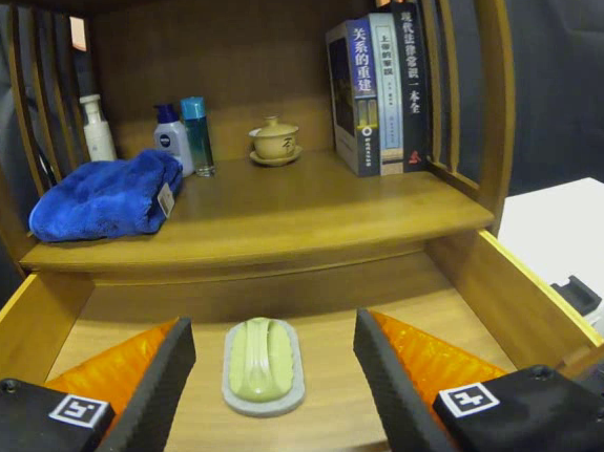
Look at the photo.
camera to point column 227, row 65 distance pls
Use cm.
56.3
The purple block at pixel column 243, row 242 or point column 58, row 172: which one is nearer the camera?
not found
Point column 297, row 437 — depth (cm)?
25.0
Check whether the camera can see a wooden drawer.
yes
